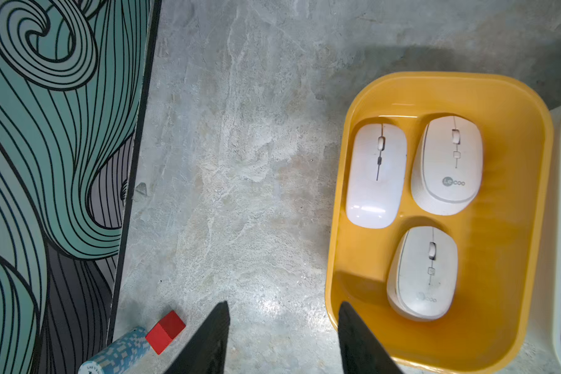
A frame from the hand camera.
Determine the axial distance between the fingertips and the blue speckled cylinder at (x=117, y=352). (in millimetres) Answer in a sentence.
Projected onto the approach axis, the distance from the fingertips to the blue speckled cylinder at (x=117, y=352) comes to 95mm.

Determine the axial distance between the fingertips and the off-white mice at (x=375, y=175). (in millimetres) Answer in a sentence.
Projected onto the approach axis, the distance from the fingertips to the off-white mice at (x=375, y=175) comes to 140mm.

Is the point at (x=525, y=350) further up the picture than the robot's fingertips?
No.

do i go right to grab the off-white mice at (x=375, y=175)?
Yes.

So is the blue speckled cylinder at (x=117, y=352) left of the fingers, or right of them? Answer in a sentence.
To reach the blue speckled cylinder at (x=117, y=352), the hand has to go left.

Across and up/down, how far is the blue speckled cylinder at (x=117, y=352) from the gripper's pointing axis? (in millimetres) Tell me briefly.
Go 220mm to the left and 218mm down.

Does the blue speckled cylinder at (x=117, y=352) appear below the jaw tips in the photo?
Yes.

